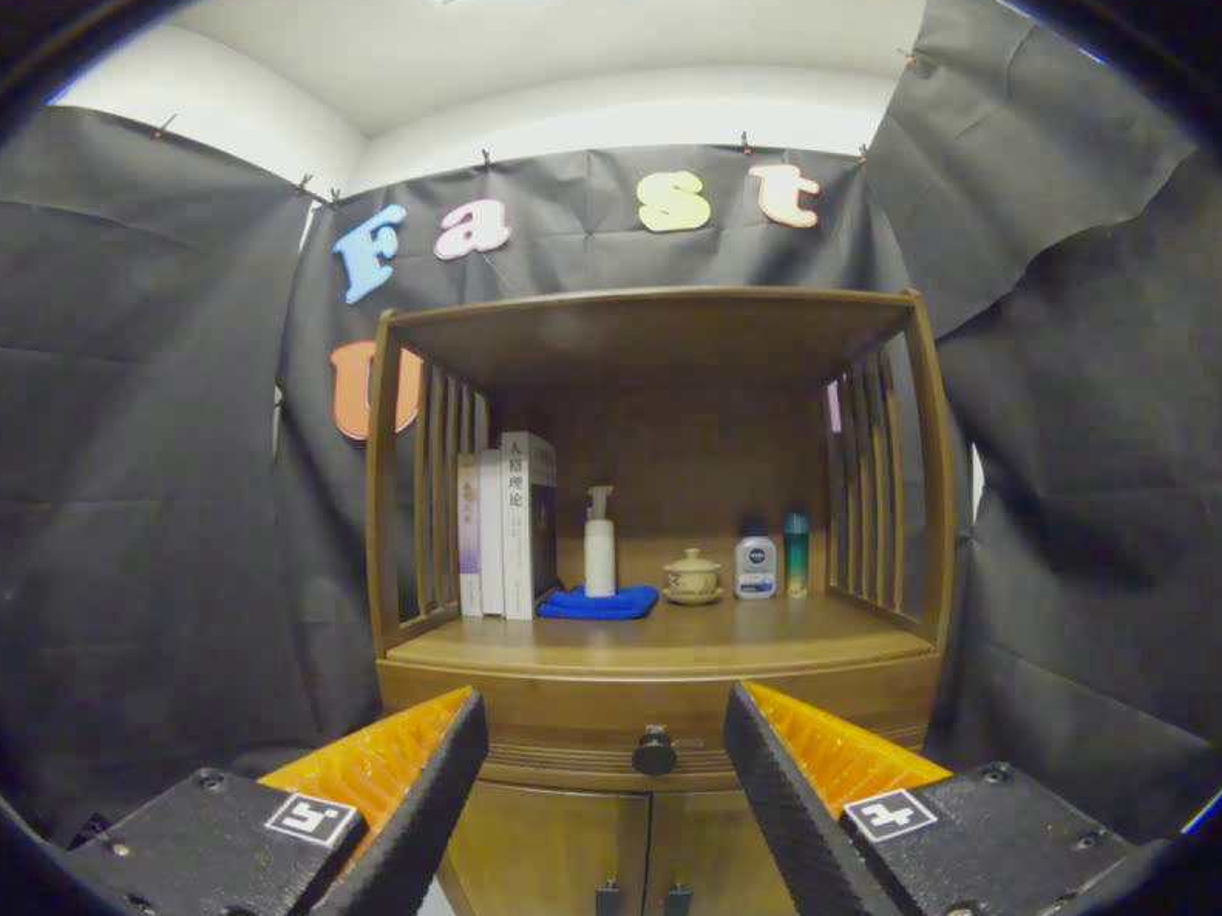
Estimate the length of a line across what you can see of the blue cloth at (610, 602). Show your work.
Actual span: about 14.4 cm
Edge pixels: (543, 602), (654, 602)
Apparent span = 654 - 543 = 111 px
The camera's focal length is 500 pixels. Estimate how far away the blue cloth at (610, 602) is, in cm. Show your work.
Distance from the camera = focal length * actual span / apparent span = 500 * 14.4 / 111 = 64.9 cm
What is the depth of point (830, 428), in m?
0.704
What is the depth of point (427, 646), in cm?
46.8
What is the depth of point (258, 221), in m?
0.950
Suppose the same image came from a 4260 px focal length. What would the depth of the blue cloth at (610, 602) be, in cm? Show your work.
Distance from the camera = focal length * actual span / apparent span = 4260 * 14.4 / 111 = 552.6 cm
